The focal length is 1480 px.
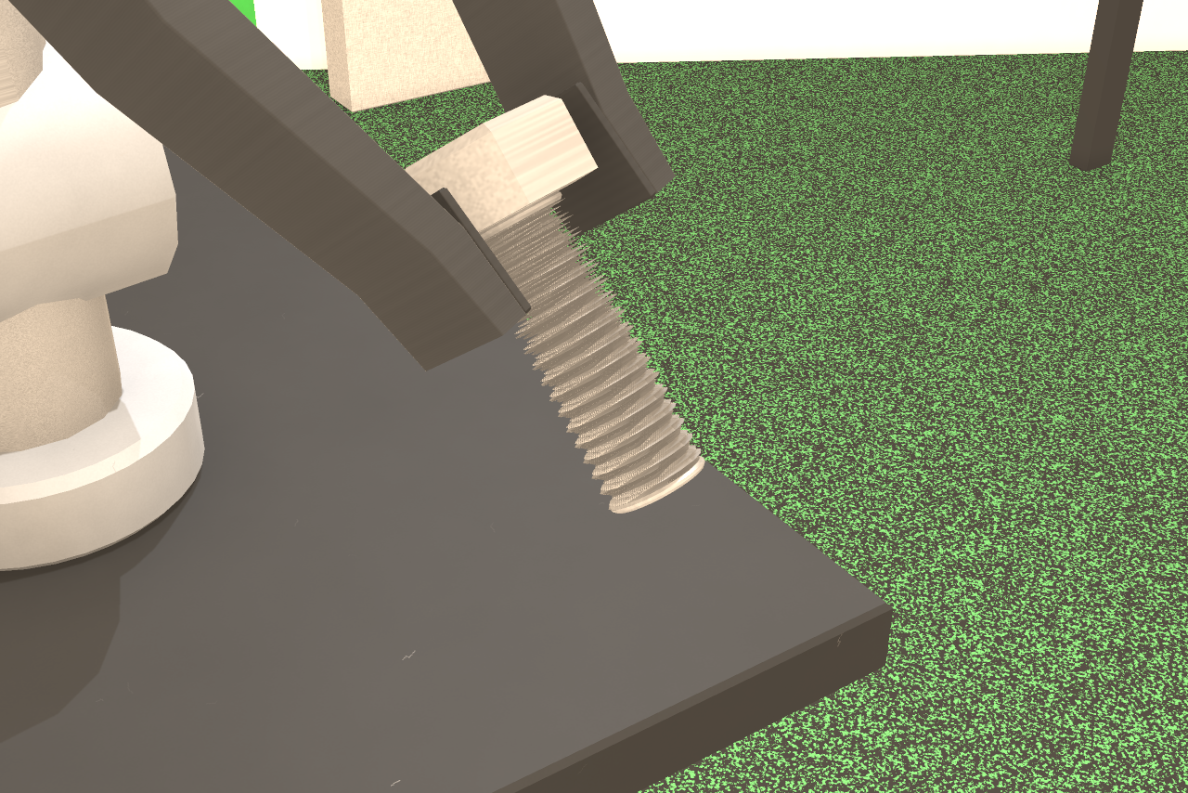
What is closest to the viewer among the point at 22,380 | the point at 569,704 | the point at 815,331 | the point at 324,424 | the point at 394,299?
the point at 394,299

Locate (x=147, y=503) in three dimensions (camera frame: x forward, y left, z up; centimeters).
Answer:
(52.6, 15.9, -3.8)

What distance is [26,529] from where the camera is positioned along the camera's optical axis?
1.644 feet

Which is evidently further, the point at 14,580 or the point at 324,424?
the point at 324,424

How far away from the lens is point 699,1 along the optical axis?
11.534ft

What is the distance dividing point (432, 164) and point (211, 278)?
1.566ft

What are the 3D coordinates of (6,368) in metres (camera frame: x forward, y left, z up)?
(0.496, 0.197, 0.009)

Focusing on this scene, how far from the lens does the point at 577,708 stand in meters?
0.457

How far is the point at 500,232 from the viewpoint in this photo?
253 millimetres

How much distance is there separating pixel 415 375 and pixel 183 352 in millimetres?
104

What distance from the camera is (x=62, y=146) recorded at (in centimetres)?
47.2

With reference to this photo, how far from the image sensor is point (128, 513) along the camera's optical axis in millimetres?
520

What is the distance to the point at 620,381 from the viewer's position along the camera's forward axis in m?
0.259

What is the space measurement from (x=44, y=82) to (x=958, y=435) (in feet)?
6.182

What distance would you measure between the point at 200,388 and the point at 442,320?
0.396 meters

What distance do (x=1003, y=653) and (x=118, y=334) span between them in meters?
1.444

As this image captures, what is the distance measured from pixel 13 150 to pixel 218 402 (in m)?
0.165

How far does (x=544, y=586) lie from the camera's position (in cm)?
50.6

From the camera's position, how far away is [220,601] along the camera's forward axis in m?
0.499

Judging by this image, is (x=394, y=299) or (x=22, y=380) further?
(x=22, y=380)

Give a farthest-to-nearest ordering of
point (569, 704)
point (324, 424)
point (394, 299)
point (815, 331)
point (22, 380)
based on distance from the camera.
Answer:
point (815, 331), point (324, 424), point (22, 380), point (569, 704), point (394, 299)

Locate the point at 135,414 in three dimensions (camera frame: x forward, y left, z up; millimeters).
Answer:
(533, 165, -7)
